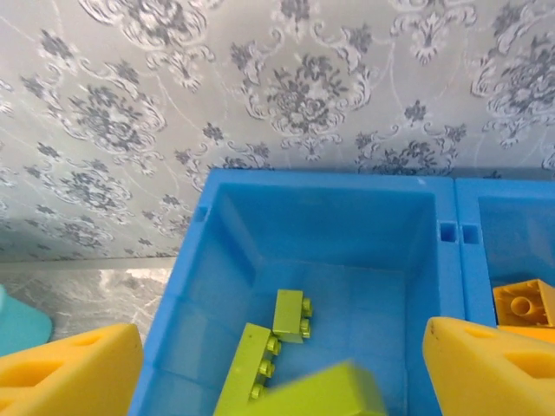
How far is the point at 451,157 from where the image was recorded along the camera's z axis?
21.1cm

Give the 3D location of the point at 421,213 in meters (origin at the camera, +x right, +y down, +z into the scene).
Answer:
(0.086, 0.003, 0.204)

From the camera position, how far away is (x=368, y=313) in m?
0.265

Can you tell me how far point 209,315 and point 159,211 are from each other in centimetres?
10.5

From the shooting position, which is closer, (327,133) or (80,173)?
(327,133)

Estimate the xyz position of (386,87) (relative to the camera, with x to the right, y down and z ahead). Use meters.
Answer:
(0.055, -0.062, 0.172)

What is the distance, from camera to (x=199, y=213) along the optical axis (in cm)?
21.4

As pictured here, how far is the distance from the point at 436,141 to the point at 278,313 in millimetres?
157

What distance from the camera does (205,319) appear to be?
0.215m

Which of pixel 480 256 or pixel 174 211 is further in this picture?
pixel 174 211

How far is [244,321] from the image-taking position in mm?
275

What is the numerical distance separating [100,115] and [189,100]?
0.057m

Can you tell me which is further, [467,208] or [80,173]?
[80,173]

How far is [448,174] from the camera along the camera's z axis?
224 millimetres

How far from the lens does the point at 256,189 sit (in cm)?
22.0

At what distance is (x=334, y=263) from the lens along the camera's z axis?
0.949ft

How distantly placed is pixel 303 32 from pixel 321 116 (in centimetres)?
4.9
